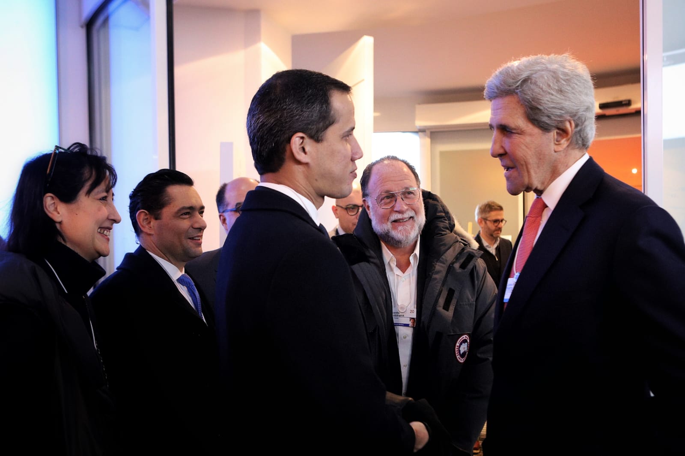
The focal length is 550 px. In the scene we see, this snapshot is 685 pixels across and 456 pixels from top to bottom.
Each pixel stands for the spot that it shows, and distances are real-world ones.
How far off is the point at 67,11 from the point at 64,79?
0.54m

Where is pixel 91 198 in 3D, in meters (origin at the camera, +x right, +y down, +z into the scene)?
(-0.88, -0.10, 1.91)

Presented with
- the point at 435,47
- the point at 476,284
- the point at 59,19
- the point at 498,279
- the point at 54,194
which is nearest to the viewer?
the point at 54,194

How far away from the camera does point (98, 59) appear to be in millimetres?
4348

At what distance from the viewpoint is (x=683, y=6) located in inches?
88.1

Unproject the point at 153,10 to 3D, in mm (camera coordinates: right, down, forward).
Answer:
(-1180, -1365, 3412)

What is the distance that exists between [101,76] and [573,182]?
400 cm

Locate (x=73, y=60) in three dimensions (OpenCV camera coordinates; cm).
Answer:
(-211, -132, 429)

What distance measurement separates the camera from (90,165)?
6.40 feet

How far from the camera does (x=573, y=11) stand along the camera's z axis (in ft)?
19.6

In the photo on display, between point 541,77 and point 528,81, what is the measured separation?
0.04 meters

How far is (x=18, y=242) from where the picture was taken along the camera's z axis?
1.68 m

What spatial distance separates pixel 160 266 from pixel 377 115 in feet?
27.3

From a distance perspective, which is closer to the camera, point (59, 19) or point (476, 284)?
point (476, 284)

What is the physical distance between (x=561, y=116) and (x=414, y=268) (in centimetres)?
110

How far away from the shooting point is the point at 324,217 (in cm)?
517

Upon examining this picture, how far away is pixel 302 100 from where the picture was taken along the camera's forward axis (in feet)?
4.23

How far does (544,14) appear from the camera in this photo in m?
6.11

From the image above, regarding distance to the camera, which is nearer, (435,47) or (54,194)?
(54,194)

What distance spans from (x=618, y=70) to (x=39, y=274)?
9077mm

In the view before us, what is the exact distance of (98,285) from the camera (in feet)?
6.95

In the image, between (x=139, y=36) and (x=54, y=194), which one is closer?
(x=54, y=194)

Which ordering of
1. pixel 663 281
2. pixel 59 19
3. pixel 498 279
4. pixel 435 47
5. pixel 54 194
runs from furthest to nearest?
pixel 435 47 > pixel 498 279 > pixel 59 19 > pixel 54 194 > pixel 663 281
